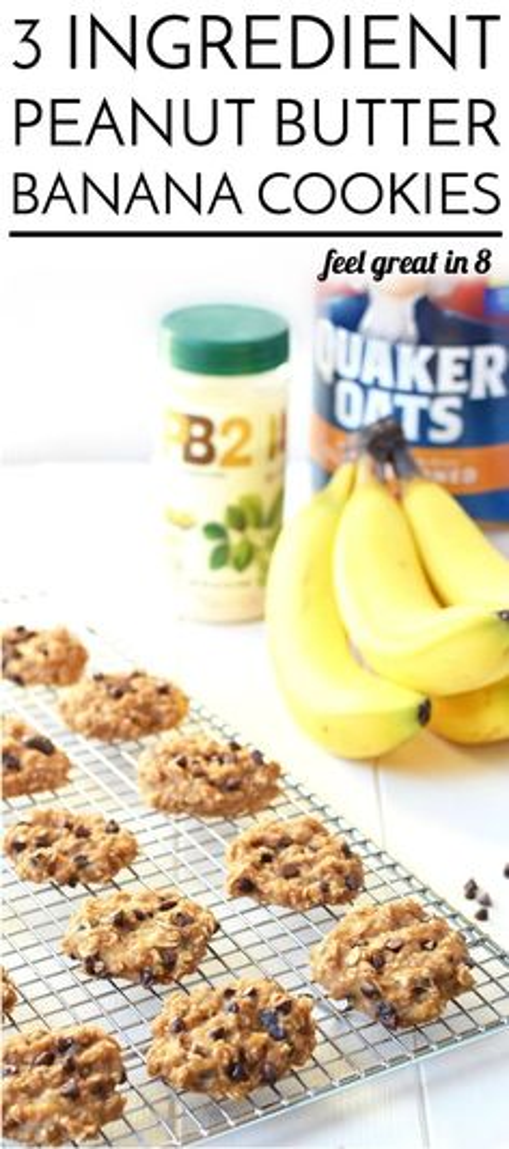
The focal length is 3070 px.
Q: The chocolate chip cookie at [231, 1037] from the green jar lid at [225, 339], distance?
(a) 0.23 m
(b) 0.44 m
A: b
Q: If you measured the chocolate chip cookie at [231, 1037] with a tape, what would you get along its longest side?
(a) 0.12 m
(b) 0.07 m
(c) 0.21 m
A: b
